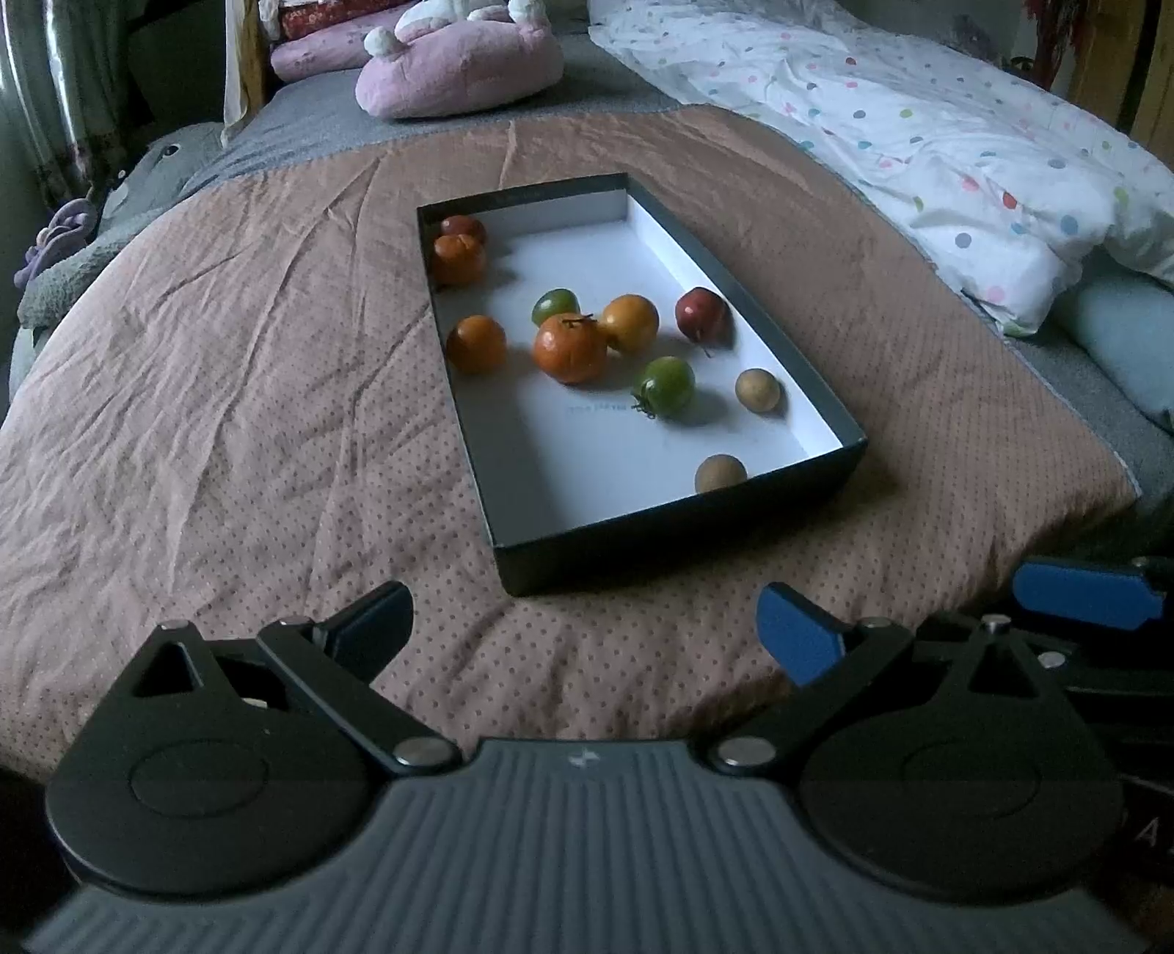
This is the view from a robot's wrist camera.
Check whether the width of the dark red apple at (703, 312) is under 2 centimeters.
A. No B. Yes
A.
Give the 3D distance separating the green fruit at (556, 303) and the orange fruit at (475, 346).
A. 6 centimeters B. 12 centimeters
A.
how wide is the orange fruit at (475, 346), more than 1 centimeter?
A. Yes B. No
A.
